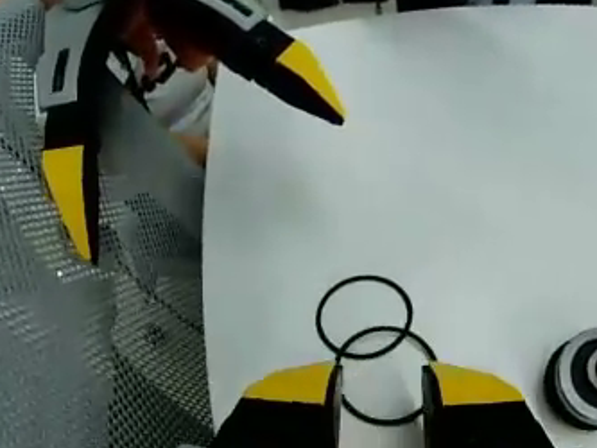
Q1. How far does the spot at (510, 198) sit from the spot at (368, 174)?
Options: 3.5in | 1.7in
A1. 3.5in

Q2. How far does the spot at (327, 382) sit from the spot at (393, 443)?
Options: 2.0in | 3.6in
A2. 2.0in

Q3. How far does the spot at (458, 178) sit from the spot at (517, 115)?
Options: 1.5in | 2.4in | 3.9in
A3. 3.9in

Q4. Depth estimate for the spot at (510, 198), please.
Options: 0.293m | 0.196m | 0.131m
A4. 0.196m

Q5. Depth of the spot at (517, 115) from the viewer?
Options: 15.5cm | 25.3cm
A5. 25.3cm

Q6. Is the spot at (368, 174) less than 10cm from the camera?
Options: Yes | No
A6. No

